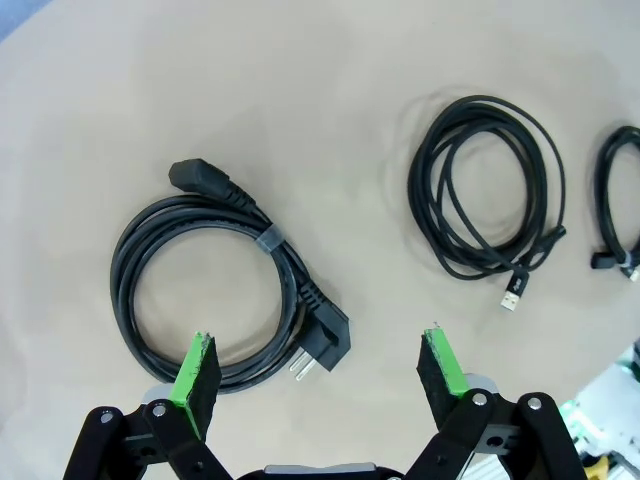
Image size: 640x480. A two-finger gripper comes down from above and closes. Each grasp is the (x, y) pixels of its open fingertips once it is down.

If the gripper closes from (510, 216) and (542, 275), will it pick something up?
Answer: Yes

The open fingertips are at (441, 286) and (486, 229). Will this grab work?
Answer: Yes

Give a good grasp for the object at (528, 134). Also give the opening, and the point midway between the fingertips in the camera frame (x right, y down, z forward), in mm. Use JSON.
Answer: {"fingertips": [[520, 199], [549, 184]], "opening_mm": 38, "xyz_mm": [185, -46, 272]}

